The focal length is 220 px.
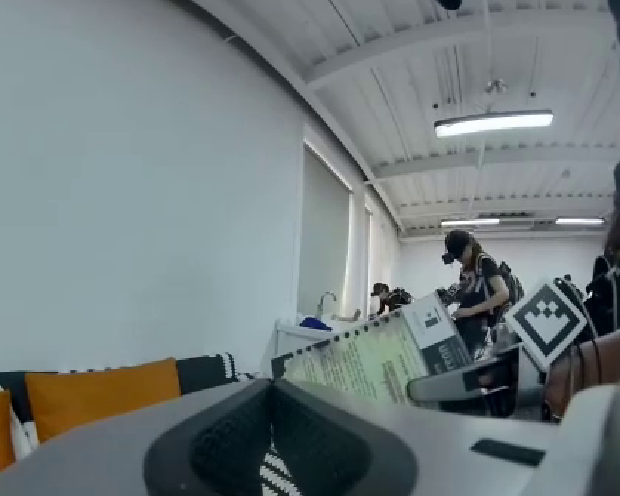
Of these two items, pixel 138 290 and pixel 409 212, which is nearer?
pixel 138 290

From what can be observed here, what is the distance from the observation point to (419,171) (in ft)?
9.427

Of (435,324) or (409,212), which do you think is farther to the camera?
(409,212)

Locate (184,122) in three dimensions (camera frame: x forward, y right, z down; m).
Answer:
(0.886, -0.560, -0.614)

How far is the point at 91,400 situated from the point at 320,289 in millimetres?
2069

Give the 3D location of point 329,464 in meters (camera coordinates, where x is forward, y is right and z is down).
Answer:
(0.062, 0.011, 0.078)

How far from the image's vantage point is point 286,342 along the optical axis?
1.329 metres

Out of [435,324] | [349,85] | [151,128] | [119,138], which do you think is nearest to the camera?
[435,324]

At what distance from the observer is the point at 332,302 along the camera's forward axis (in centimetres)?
197.4

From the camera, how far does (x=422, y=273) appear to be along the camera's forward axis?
15.133ft

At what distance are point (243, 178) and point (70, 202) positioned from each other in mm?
867

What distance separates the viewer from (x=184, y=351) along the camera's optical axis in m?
0.805

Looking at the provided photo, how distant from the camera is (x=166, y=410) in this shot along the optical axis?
6.2 cm

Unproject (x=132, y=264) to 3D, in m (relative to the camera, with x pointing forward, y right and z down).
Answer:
(0.658, -0.645, 0.047)

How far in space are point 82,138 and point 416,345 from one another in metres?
1.064

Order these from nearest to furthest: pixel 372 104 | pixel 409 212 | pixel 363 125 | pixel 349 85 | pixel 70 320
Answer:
1. pixel 70 320
2. pixel 349 85
3. pixel 372 104
4. pixel 363 125
5. pixel 409 212

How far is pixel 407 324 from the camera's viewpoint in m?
0.251

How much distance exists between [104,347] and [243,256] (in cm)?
79.2

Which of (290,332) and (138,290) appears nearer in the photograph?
(138,290)

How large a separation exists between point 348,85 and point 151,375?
238.3cm

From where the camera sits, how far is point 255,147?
131.9 centimetres

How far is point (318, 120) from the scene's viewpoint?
218.9cm

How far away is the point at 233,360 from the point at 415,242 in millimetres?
4699
